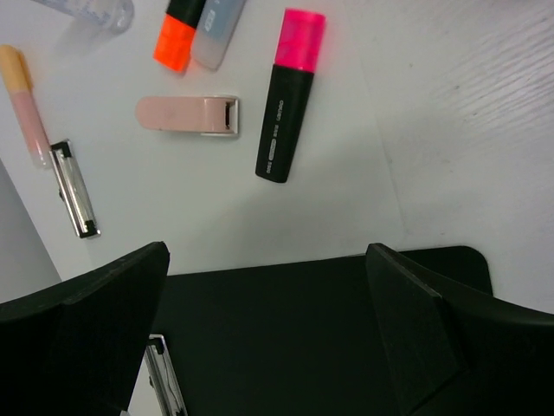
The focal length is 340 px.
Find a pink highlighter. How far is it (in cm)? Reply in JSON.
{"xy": [303, 29], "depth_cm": 19.5}
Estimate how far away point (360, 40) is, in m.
0.196
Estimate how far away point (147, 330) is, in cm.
12.8
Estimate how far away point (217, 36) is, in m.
0.224
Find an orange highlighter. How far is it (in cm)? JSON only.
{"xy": [183, 13], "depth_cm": 22.4}
